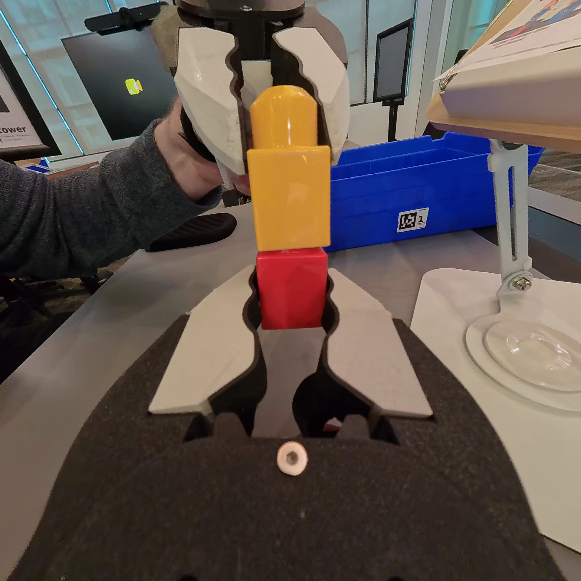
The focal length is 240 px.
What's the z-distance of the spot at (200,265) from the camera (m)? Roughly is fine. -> 0.40 metres
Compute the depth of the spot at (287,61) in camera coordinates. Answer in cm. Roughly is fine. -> 12 centimetres
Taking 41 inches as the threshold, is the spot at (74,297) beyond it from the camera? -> yes
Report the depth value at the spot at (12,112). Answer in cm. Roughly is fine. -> 52 centimetres
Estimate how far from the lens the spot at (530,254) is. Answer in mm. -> 290 millimetres
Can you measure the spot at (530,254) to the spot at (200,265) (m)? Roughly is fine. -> 0.44 metres
